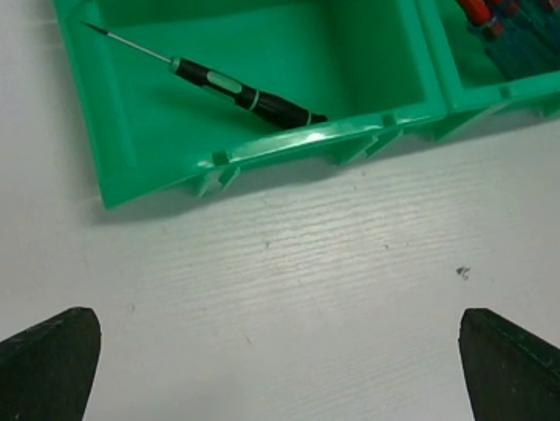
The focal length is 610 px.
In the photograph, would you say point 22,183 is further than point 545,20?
No

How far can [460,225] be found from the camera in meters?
0.390

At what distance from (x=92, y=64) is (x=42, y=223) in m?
0.090

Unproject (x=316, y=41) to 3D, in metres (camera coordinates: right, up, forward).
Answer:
(0.023, 0.107, 0.390)

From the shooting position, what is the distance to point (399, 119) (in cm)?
30.6

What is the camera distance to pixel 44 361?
0.119 metres

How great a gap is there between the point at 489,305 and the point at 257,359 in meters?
0.156

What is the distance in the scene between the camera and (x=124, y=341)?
0.330 metres

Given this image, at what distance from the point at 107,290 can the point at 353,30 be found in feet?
0.687

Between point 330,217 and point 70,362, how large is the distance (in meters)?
0.253

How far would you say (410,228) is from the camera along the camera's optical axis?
1.251 feet

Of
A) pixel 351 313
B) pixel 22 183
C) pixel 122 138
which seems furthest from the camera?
pixel 351 313

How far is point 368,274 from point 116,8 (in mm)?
209

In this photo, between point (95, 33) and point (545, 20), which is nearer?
point (95, 33)

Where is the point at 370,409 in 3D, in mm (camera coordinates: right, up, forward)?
(54, -119, 353)

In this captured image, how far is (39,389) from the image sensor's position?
0.117 metres

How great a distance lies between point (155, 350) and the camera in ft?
1.091

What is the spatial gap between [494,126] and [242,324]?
0.217 meters

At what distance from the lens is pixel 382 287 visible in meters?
0.370

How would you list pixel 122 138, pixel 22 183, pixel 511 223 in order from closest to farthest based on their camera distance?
pixel 122 138, pixel 22 183, pixel 511 223

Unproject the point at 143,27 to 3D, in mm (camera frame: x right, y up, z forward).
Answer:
(-80, 107, 365)

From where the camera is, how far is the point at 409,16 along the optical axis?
32.1 centimetres

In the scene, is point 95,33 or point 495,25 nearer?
point 95,33
